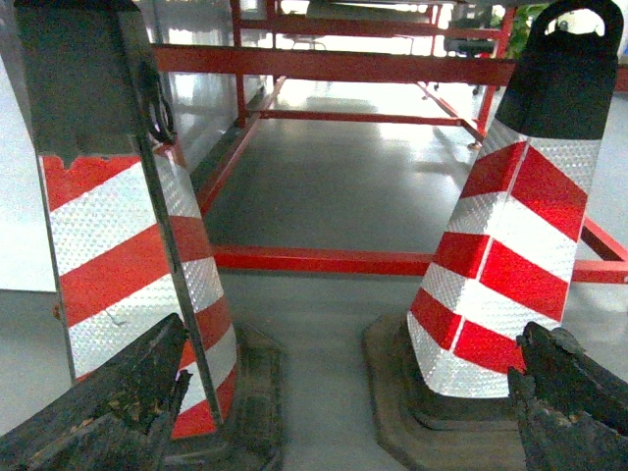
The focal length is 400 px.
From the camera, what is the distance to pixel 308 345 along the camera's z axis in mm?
848

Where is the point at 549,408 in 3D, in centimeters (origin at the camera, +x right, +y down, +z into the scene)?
(5.6, 4.0, 9.7)

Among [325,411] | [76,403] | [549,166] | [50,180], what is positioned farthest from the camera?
[325,411]

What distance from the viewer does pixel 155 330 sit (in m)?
0.098

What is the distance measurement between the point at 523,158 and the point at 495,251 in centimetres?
12.6

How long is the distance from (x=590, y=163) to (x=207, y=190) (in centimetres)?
96.9

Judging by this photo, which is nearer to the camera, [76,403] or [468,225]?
[76,403]

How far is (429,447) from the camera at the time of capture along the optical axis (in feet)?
2.071

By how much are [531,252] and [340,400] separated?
42.3cm

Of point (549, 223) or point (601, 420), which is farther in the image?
point (549, 223)

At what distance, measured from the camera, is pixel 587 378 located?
9.7cm

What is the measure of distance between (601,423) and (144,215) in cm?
41.6

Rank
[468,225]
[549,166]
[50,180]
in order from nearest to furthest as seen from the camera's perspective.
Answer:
1. [50,180]
2. [549,166]
3. [468,225]

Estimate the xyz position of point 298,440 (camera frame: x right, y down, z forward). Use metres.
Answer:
(-0.041, 0.328, 0.668)

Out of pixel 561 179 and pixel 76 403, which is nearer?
pixel 76 403

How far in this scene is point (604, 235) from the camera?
40.74 inches

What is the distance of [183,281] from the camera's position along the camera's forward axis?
17.70 inches

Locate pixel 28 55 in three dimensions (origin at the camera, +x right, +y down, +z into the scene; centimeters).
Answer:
(-25.4, -16.5, 34.2)

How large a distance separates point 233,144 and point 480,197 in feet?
4.001

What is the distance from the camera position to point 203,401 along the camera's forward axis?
0.534 m

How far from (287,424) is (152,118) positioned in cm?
54.1

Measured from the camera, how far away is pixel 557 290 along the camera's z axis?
558mm

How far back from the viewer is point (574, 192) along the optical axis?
49.7 cm
